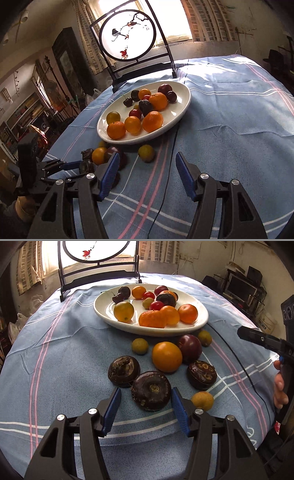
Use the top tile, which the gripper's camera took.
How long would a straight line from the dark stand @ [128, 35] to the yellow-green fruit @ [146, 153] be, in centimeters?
Around 56.1 centimeters, point to point.
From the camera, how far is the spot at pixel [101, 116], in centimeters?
I'd say 31.9 centimeters.
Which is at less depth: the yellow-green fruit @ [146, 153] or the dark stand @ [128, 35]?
The nearer one is the yellow-green fruit.
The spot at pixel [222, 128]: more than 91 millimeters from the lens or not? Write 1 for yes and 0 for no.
1
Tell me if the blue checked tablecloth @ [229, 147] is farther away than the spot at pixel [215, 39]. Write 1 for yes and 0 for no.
0
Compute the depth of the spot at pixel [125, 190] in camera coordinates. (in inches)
About 6.0 inches from the camera.
